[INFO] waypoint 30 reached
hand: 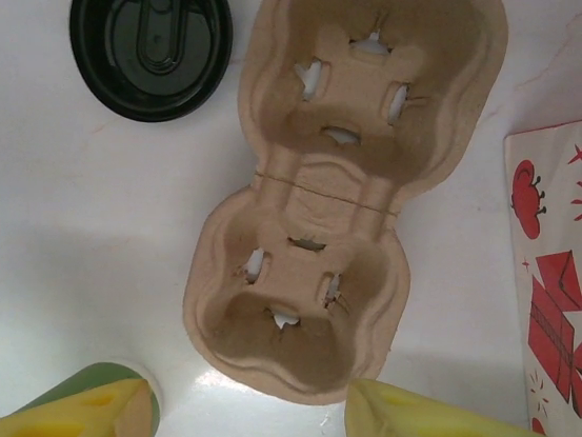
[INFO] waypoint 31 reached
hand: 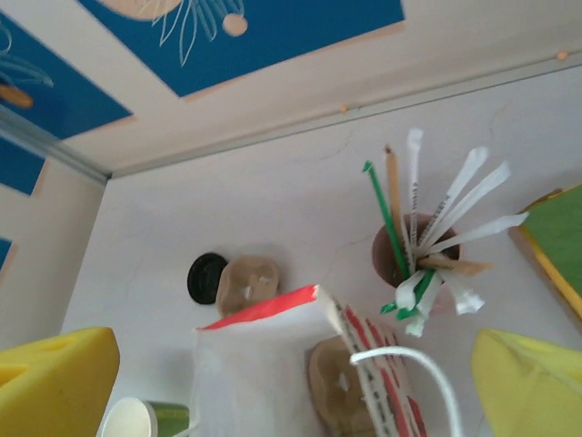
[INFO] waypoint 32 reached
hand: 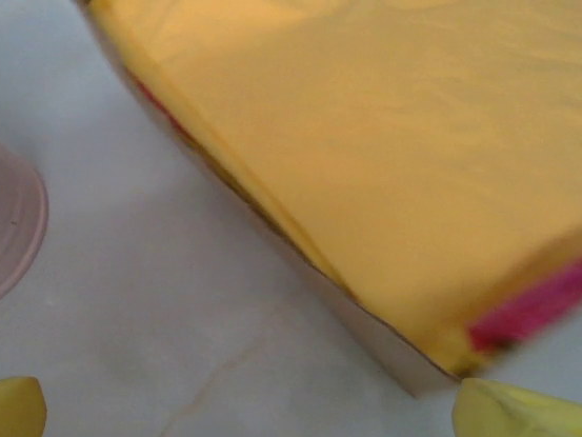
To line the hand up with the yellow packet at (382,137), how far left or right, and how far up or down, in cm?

Jog 4.3 centimeters to the right and 4.6 centimeters up.

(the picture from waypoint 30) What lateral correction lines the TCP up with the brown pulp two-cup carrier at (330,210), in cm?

3.9 centimeters to the right, approximately.

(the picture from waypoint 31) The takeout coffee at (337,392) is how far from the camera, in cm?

45.0 centimeters from the camera.

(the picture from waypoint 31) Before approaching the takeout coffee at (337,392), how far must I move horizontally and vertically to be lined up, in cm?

Move 5.7 centimeters to the right and 32.7 centimeters down.

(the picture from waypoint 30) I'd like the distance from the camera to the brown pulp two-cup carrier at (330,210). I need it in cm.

It's roughly 19.6 centimeters from the lens.

